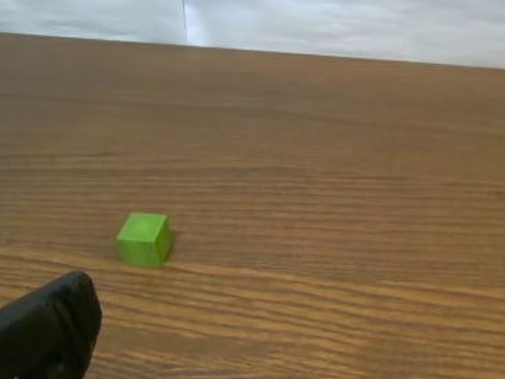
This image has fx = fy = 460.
Query: Does the green cube at pixel <146, 235> measure less than 20 mm in width? Reply YES or NO.
Result: NO.
Query: Give the horizontal direction the green cube at pixel <146, 235> has to move in to be centred in the image.
Result: Right.
